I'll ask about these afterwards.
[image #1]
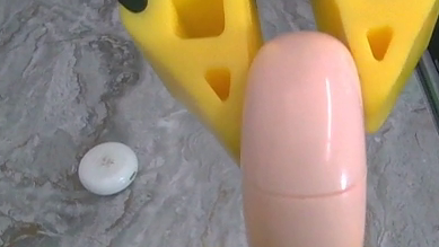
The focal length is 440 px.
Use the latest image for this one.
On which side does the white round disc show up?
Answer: left
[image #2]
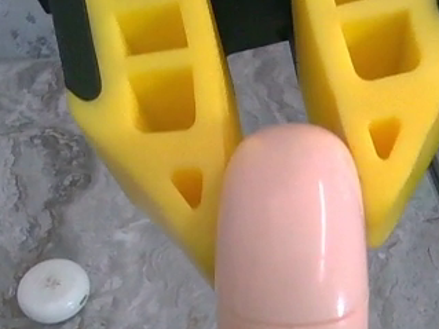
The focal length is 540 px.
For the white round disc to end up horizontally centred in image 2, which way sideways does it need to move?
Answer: right
